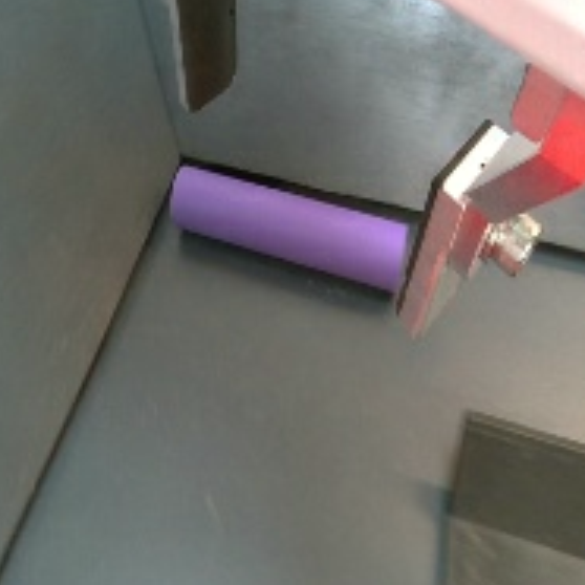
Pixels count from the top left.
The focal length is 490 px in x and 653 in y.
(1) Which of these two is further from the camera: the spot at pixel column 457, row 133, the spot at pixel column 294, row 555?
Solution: the spot at pixel column 457, row 133
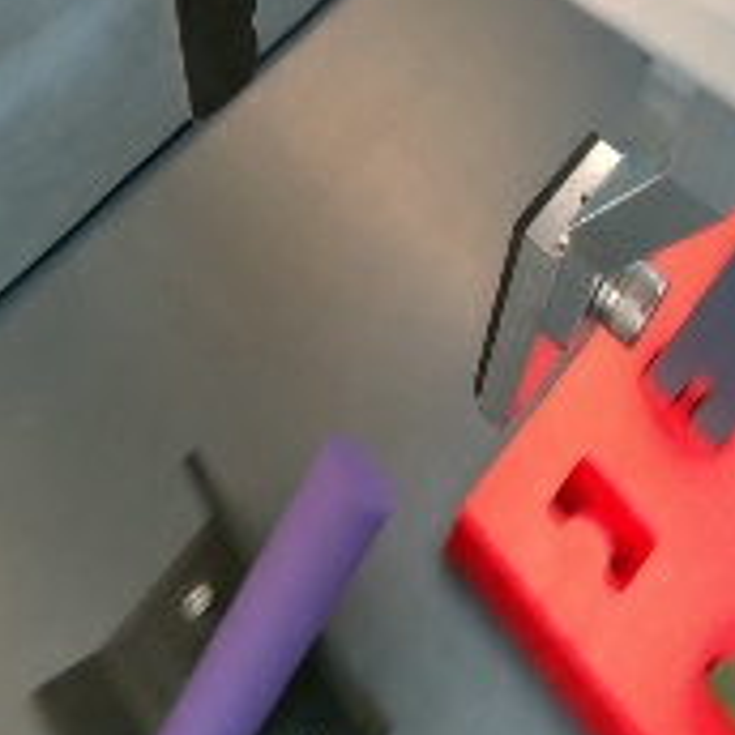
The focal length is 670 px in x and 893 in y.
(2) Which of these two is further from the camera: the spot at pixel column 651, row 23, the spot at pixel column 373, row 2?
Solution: the spot at pixel column 373, row 2
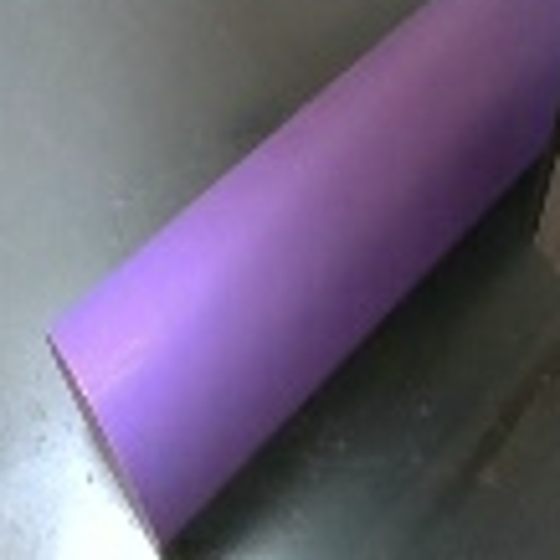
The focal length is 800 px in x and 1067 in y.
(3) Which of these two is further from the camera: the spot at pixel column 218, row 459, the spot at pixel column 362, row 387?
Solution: the spot at pixel column 362, row 387
